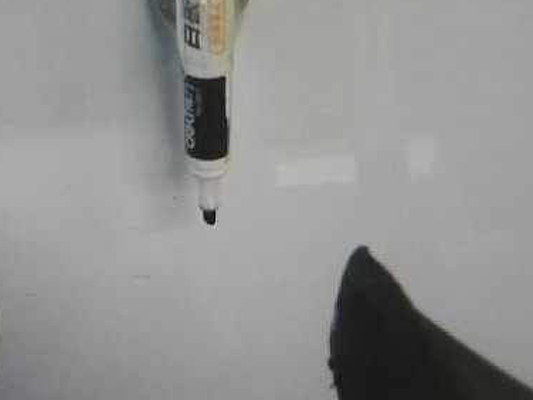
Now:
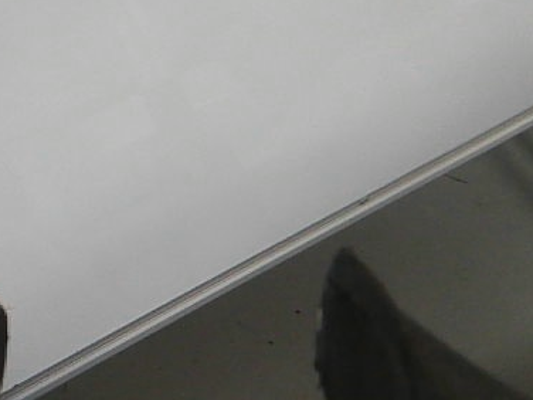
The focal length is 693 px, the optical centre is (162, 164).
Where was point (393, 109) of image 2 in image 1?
out of view
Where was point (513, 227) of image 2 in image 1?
out of view
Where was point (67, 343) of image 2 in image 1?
out of view
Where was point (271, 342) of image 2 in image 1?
out of view
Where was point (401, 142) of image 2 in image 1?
out of view
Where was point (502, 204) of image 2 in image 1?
out of view
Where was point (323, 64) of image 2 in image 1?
out of view
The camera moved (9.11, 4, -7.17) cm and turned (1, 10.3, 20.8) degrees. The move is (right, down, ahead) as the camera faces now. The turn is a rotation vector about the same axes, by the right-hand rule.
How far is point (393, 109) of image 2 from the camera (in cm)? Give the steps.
In image 1: out of view, so can't triangulate
Depth by eye: about 46.1 cm
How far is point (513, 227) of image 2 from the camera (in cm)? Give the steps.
In image 1: out of view, so can't triangulate
Depth by eye: about 122.2 cm
